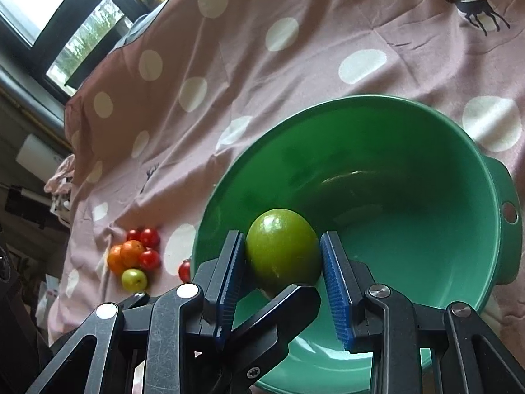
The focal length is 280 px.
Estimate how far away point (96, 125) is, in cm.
61.0
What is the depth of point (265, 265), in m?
0.10
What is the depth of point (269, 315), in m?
0.08
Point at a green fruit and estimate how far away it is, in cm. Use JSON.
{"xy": [283, 245], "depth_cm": 10.7}
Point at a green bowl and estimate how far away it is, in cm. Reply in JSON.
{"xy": [386, 172], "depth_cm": 22.4}
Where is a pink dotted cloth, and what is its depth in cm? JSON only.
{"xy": [338, 5], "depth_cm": 38.8}
